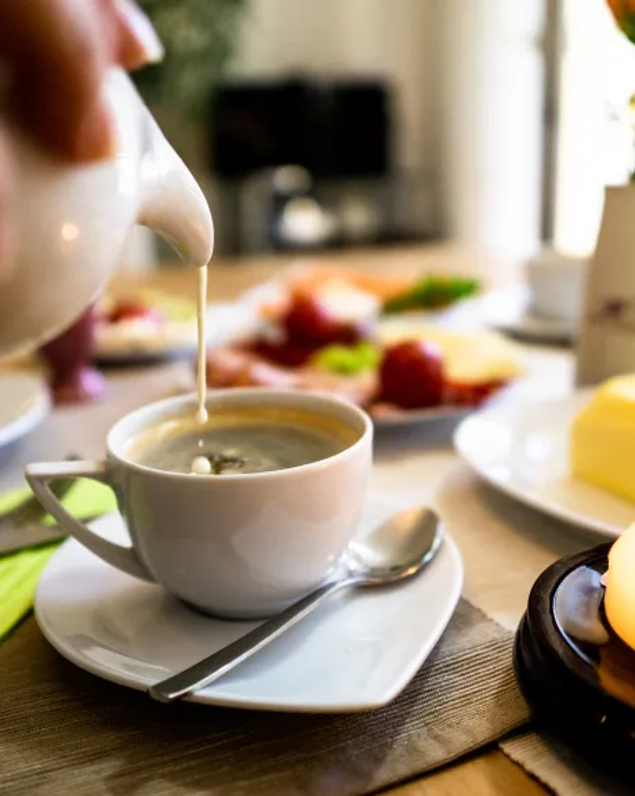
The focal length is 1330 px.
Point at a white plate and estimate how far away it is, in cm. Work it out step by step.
Location: (272, 677)
Endpoints: (36, 615), (434, 644)
Size in pixels = √((434 - 36)² + (644 - 615)²) = 399 px
Physical size ≈ 14.5 cm
Distance from the camera = focal length · physical size / size in pixels = 1330 · 14.5 / 399 = 48.3 cm
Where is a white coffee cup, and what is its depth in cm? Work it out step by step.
Location: (225, 513)
Endpoints: (51, 513), (360, 510)
Size in pixels = √((360 - 51)² + (513 - 510)²) = 309 px
Physical size ≈ 11.3 cm
Distance from the camera = focal length · physical size / size in pixels = 1330 · 11.3 / 309 = 48.6 cm
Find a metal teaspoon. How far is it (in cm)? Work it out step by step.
Location: (360, 570)
Endpoints: (156, 699), (438, 520)
Size in pixels = √((438 - 156)² + (699 - 520)²) = 334 px
Physical size ≈ 13.0 cm
Distance from the camera = focal length · physical size / size in pixels = 1330 · 13.0 / 334 = 51.8 cm
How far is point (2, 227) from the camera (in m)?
0.38
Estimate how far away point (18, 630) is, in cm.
50.7
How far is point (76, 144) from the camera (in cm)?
38.8
